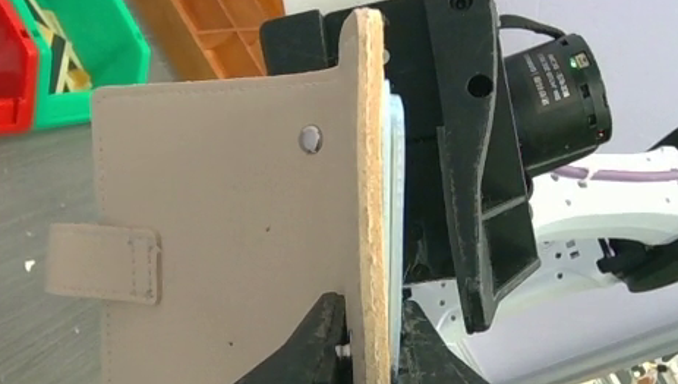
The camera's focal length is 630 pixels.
**Question:** Between the point at (429, 166) and the point at (554, 97), how far is it? Use cm.
**Answer:** Around 9.9cm.

**Question:** Depth of the point at (479, 356) minus depth of the point at (554, 97)? Use cm.
**Answer:** Around 69.2cm.

**Question:** Tell me the distance from the viewpoint to the point at (429, 166). Use cm.
**Answer:** Around 21.7cm.

**Question:** Find the distance between the point at (318, 345) and the camera. Use cm.
**Answer:** Around 10.7cm.

**Question:** So how far is the point at (21, 16) from the point at (90, 198)? Use cm.
**Answer:** Around 15.8cm.

**Question:** What's the camera depth reading for the point at (90, 198)? Use cm.
**Answer:** Around 57.8cm.

**Question:** Camera distance of the point at (618, 197)? Use cm.
**Answer:** Around 41.8cm.

**Question:** How far does the camera sit from the point at (21, 16)? Use cm.
**Answer:** Around 52.1cm.

